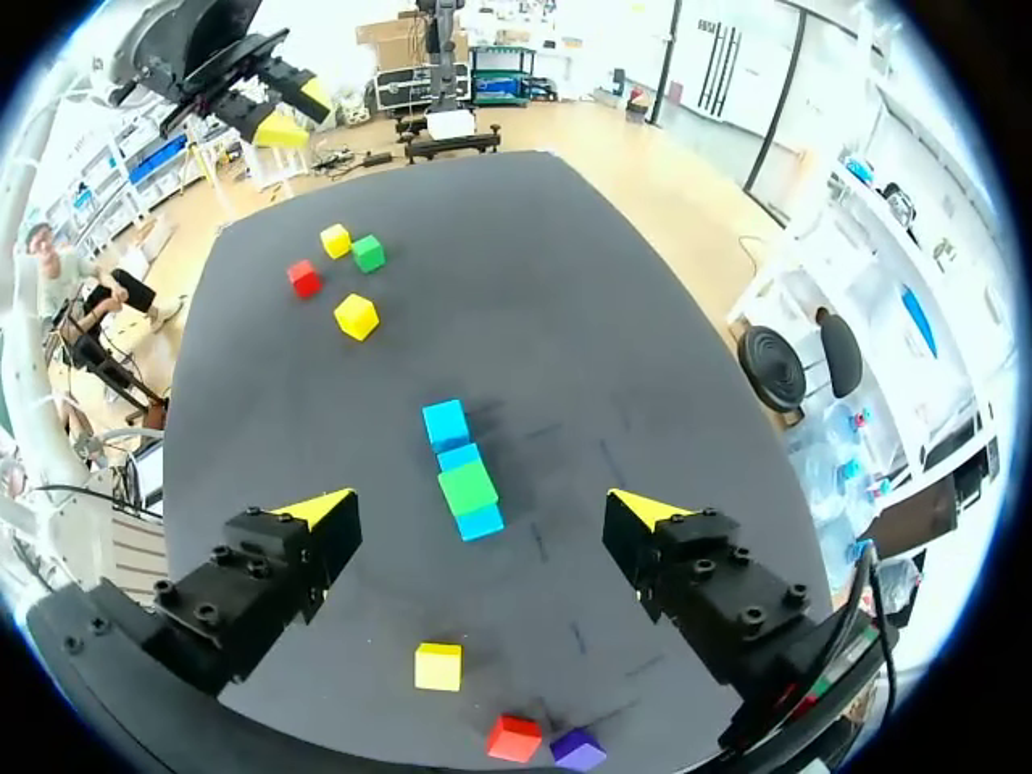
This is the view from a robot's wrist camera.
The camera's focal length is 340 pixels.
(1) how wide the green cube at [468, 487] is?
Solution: 29 millimeters
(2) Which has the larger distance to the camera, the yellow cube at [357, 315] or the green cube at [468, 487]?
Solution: the yellow cube
